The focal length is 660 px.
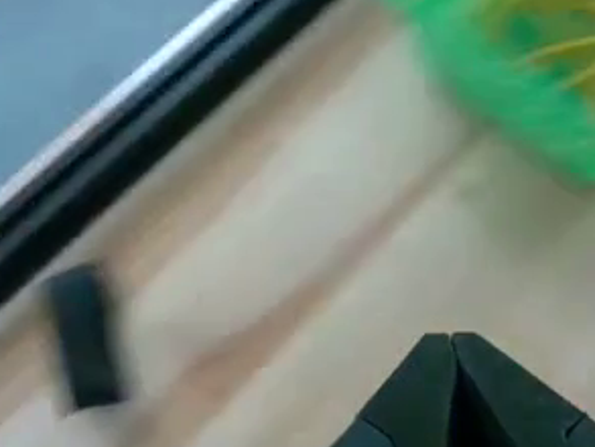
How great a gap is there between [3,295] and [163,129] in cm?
9.0

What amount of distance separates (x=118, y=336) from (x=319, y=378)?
0.262ft

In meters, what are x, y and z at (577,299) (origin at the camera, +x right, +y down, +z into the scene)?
(0.101, 0.027, 0.225)

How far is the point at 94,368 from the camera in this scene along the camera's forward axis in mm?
243

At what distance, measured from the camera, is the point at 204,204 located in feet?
0.903

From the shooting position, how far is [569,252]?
9.16 inches

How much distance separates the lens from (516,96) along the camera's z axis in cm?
20.8

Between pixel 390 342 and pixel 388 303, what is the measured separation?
1.5cm

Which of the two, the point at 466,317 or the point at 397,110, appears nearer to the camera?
the point at 466,317

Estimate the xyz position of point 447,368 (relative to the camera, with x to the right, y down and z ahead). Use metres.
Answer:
(0.020, 0.020, 0.087)

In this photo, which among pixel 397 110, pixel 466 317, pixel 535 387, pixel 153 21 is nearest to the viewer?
pixel 535 387

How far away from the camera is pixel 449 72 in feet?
0.813

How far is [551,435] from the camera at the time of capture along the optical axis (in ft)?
0.215

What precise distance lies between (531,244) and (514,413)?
17.8 centimetres

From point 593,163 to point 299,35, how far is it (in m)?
0.148

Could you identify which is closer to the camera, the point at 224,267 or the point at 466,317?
the point at 466,317

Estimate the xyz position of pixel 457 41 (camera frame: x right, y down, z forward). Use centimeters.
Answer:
(5.3, -6.0, 21.3)

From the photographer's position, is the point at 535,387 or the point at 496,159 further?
the point at 496,159

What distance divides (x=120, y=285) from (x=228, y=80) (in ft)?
0.313

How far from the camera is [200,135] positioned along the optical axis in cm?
29.0

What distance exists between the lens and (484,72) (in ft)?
0.691

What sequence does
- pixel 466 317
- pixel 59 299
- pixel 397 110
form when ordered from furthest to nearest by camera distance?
pixel 397 110, pixel 59 299, pixel 466 317

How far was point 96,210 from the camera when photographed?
0.923 ft
